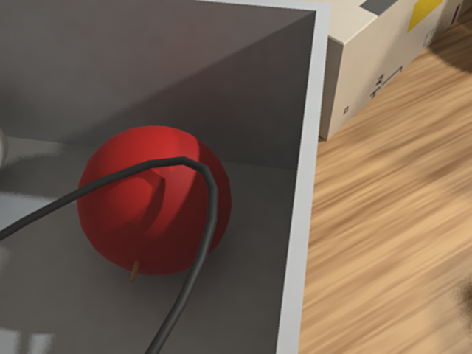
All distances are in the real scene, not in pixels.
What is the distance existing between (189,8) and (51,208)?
0.365 ft

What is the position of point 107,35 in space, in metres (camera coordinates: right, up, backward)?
(-0.065, 0.071, -0.284)

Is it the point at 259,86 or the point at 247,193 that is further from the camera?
the point at 247,193

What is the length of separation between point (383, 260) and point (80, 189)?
16.8 centimetres

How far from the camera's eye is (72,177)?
1.133ft

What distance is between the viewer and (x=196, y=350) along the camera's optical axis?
279mm

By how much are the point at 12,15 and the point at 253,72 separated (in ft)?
0.409

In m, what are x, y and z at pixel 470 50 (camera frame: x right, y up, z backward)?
(0.174, 0.093, -0.415)

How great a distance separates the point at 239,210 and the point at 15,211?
5.17 inches

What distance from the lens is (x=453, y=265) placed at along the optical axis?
308 mm

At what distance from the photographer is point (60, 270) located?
12.07 inches

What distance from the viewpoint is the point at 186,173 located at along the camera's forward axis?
255 mm

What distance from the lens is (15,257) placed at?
0.312m

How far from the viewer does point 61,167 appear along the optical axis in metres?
0.350

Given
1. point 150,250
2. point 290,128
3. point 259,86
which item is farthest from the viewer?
point 290,128

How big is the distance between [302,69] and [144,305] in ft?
0.480

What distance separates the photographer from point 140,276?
30.3cm

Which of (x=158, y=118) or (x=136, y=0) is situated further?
(x=158, y=118)

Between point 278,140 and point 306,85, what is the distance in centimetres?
4.7

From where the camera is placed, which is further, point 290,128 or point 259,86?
point 290,128

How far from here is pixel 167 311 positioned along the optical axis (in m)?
0.291

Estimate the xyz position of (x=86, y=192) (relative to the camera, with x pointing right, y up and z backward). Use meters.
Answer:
(-0.066, -0.007, -0.249)

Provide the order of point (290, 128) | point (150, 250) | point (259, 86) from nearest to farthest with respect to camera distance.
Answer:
point (150, 250), point (259, 86), point (290, 128)
